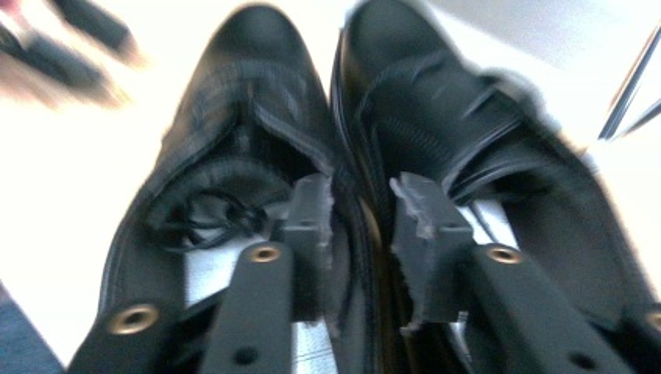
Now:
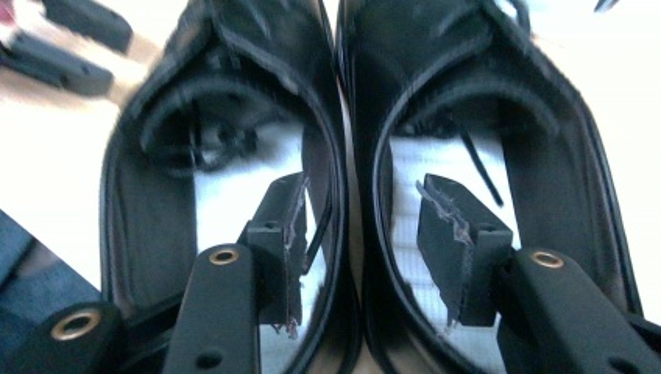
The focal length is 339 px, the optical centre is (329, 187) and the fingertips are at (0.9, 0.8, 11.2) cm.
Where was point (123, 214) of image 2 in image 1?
[123, 282]
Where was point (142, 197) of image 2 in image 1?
[140, 270]
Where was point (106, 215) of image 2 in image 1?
[111, 278]
